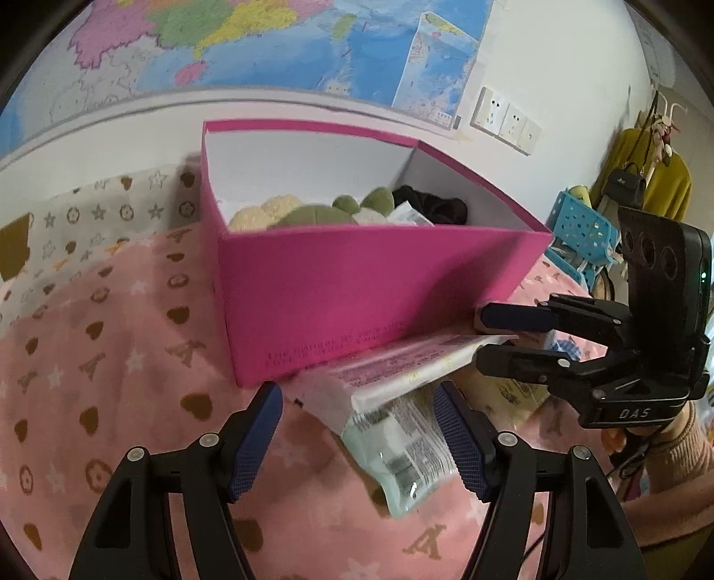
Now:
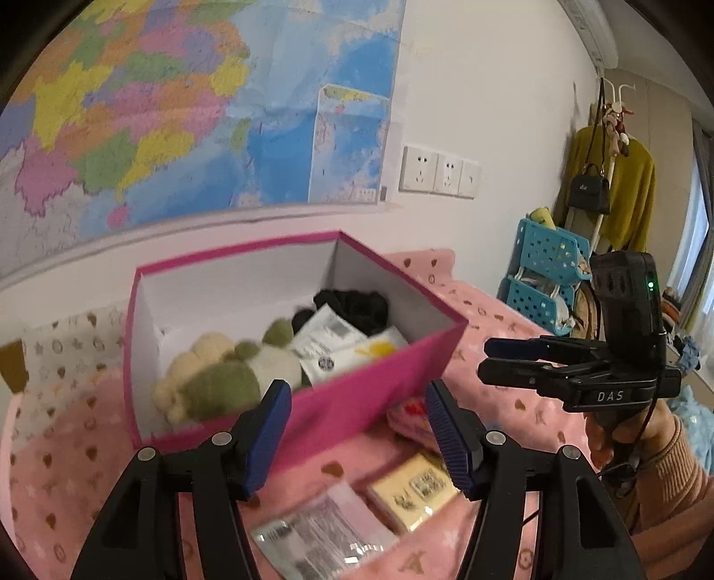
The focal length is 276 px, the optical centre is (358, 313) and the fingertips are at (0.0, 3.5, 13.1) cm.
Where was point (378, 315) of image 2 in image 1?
[459, 218]
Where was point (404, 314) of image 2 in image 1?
[484, 222]
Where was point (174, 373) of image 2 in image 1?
[239, 225]
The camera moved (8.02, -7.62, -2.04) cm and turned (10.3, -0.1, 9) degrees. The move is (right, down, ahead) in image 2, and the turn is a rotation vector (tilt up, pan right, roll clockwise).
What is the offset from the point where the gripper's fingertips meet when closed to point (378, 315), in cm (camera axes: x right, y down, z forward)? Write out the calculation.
Match in image 1: (459, 218)
Lens distortion: too large to triangulate
Depth ≈ 34.2 cm
Right of the camera = (x - centre x) * depth / focal length = (378 - 358) * 34.2 / 276 = 2.5 cm
Down from the camera = (y - centre y) * depth / focal length = (315 - 313) * 34.2 / 276 = 0.2 cm
Offset = (right, down, depth) - fingertips = (2.5, 0.2, 34.2) - (0.0, 3.5, 13.1) = (2.5, -3.3, 21.1) cm
Between the fingers? no
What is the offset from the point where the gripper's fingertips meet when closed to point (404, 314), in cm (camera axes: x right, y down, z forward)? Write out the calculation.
Match in image 1: (484, 222)
Lens distortion: too large to triangulate
Depth ≈ 32.7 cm
Right of the camera ≈ 5.6 cm
Down from the camera ≈ 0.1 cm
Offset = (right, down, depth) - fingertips = (5.6, 0.1, 32.7) - (0.0, 3.5, 13.1) = (5.6, -3.4, 19.6) cm
Between the fingers? no
